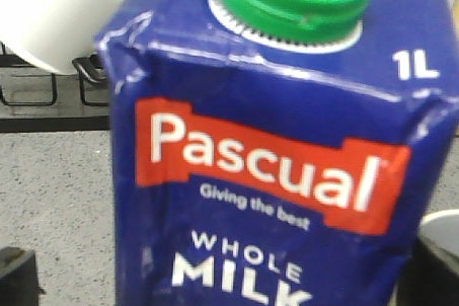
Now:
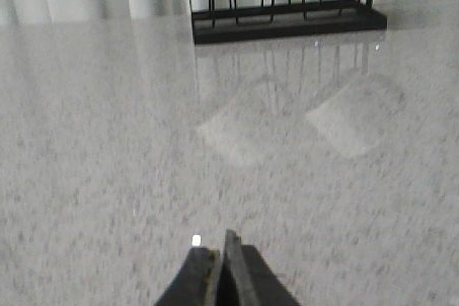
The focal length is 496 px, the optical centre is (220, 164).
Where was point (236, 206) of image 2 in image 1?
out of view
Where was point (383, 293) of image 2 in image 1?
out of view
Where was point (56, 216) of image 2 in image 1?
out of view
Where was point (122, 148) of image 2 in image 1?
out of view
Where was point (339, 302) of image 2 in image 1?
out of view
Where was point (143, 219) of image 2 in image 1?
out of view
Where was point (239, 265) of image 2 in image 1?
on the gripper
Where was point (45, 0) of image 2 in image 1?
out of view
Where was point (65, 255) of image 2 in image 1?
out of view
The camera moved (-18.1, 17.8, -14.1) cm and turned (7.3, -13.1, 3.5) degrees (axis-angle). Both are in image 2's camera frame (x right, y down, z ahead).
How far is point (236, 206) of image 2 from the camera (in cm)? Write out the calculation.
Same point in image 1: out of view, so can't triangulate
Depth ≈ 27.1 cm
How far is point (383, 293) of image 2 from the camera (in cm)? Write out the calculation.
Same point in image 1: out of view, so can't triangulate
Depth ≈ 20.6 cm
